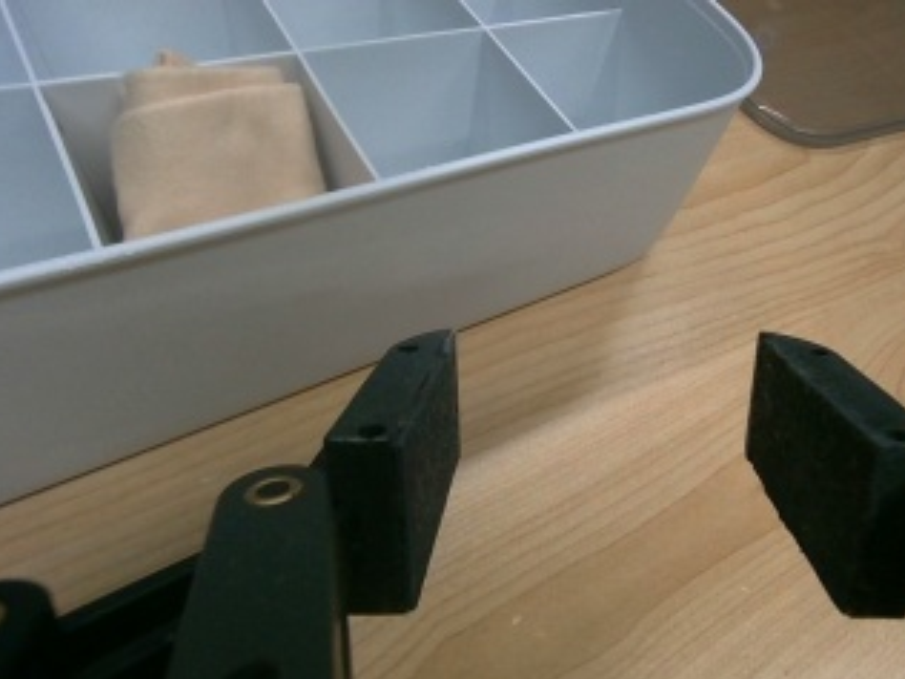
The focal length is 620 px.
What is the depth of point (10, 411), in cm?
11.8
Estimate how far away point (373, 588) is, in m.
0.07
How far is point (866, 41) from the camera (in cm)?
39.2
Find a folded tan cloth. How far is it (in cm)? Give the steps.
Pixel: (213, 136)
Edges: (113, 154), (305, 108)
Size in the image = √((305 - 113)² + (154 - 108)²) = 197 px
Actual size ≈ 4.7 cm
Distance = focal length × actual size / size in the image = 620 × 4.7 / 197 = 14.8 cm
